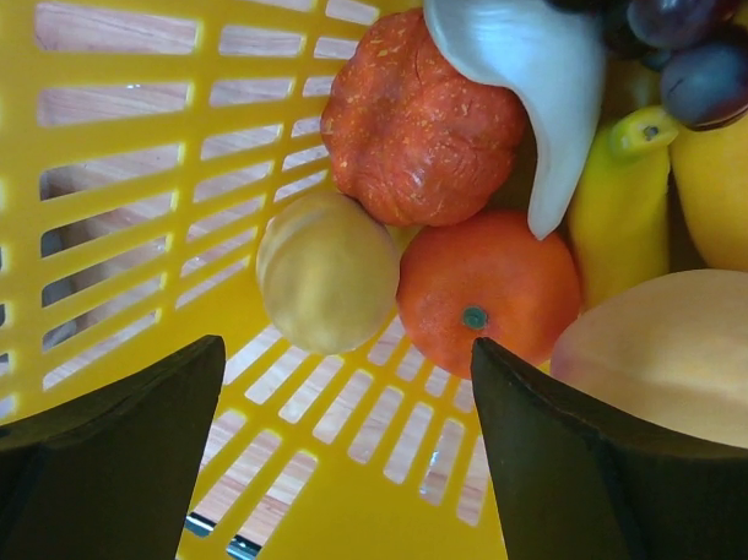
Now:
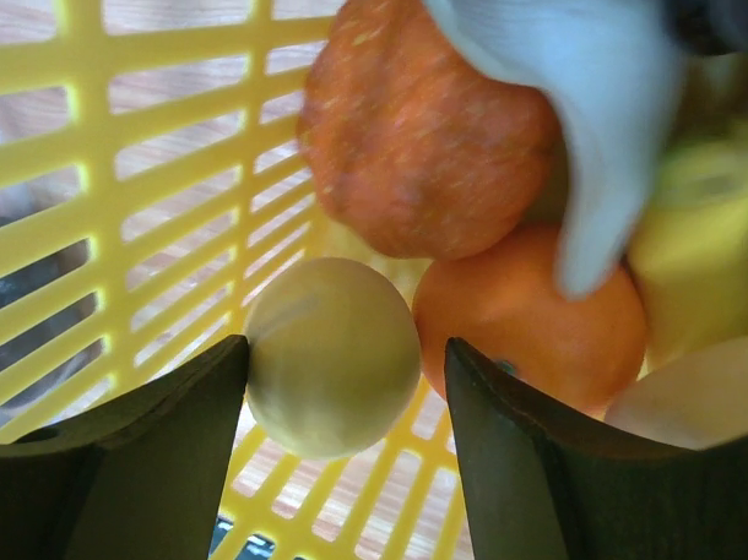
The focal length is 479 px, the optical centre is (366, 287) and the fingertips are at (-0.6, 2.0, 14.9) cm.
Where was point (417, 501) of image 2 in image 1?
[399, 422]
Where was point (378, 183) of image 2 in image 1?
[385, 159]
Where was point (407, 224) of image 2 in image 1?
[404, 191]
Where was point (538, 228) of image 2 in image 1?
[501, 209]
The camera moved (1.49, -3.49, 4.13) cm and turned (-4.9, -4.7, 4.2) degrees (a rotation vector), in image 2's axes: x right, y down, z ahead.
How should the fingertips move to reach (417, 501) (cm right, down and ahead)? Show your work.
In image 1: (399, 422)
Lens distortion: small
Corrected for the turn = (399, 422) rotated by (4.9, 4.7, -4.2) degrees = (446, 376)
Shift in y = 376 - 501 = -125 px
Pixels from centre = 376 - 287 = 89 px
Depth = (focal length × move down - pixels from centre × move ahead) / shift = (479 × (-3.49) - 89 × 4.13) / (-125) = (-1671.71 - 367.57) / (-125) = -2039.28 / (-125) = 16.3 cm
Right of the camera = (x - centre x) × depth / focal length = (417 - 366) × 16.3 / 479 = 1.7 cm
Down from the camera = (y - centre y) × depth / focal length = (501 - 287) × 16.3 / 479 = 7.3 cm
From the fingertips = (right, down, depth) - fingertips = (1.7, 7.3, 16.3) - (-0.6, 2.0, 14.9) = (2.3, 5.3, 1.4) cm
Between the fingers? no
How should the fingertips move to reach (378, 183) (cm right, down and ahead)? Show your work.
In image 1: (385, 159)
Lens distortion: small
Corrected for the turn = (385, 159) rotated by (4.9, 4.7, -4.2) degrees = (414, 111)
Shift in y = 111 - 183 = -72 px
Pixels from centre = 111 - 287 = -176 px
Depth = (focal length × move down - pixels from centre × move ahead) / shift = (479 × (-3.49) - (-176) × 4.13) / (-72) = (-1671.71 - (-726.88)) / (-72) = -944.83 / (-72) = 13.1 cm
Right of the camera = (x - centre x) × depth / focal length = (378 - 366) × 13.1 / 479 = 0.3 cm
Down from the camera = (y - centre y) × depth / focal length = (183 - 287) × 13.1 / 479 = -2.8 cm
From the fingertips = (right, down, depth) - fingertips = (0.3, -2.8, 13.1) - (-0.6, 2.0, 14.9) = (0.9, -4.8, -1.8) cm
Between the fingers? no
